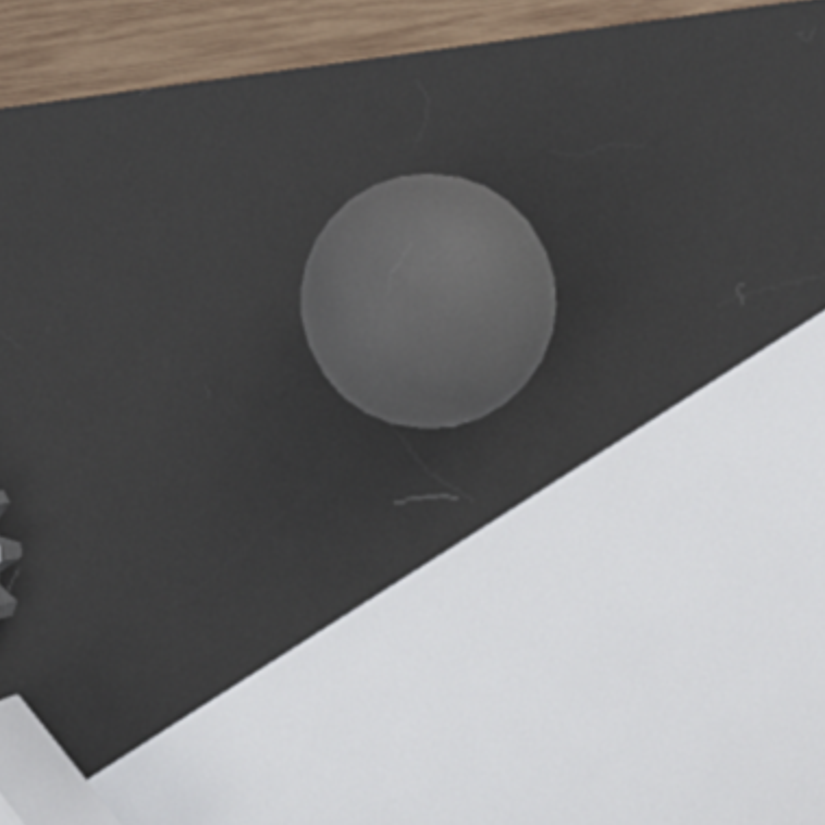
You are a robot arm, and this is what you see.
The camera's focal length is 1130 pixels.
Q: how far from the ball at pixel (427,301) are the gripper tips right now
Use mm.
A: about 74 millimeters
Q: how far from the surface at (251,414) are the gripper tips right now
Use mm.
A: about 123 millimeters
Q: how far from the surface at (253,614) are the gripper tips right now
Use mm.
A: about 121 millimeters
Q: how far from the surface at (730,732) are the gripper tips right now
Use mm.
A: about 119 millimeters
